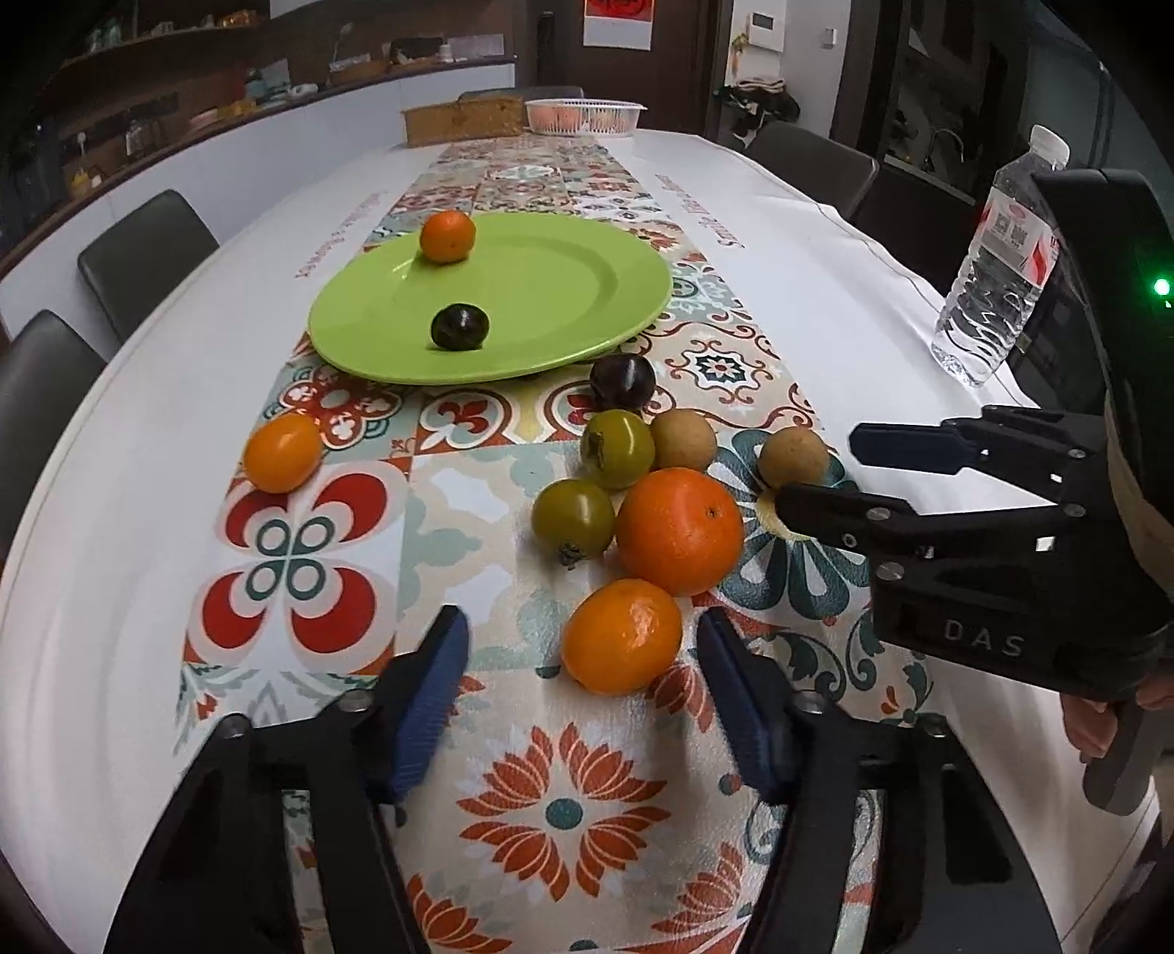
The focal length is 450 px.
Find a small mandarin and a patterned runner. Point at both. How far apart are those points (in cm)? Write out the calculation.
Small mandarin: at (622, 635), depth: about 11.6 cm
Patterned runner: at (322, 529), depth: about 16.0 cm
Offset in the image plane: about 11.7 cm
Depth offset = 16.0 - 11.6 = 4.4 cm
Distance = sqrt(offset in the image plane^2 + depth offset^2) = sqrt(11.7^2 + 4.4^2) = 12.5 cm
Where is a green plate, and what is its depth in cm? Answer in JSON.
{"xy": [587, 293], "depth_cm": 25.5}
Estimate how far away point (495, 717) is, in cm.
12.3
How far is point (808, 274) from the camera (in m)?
0.321
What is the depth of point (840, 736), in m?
0.062
